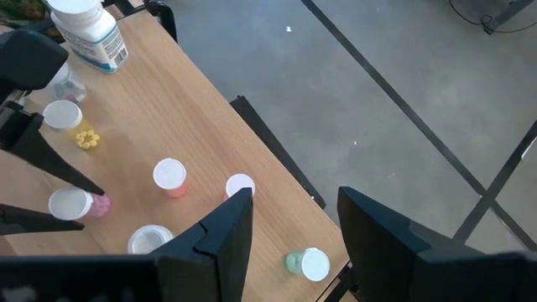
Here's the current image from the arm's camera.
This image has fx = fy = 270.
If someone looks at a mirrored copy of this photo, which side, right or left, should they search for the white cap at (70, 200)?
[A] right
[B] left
A

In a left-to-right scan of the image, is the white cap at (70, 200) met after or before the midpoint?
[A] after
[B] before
B

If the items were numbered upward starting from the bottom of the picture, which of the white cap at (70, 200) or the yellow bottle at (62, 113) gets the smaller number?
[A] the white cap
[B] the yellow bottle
A

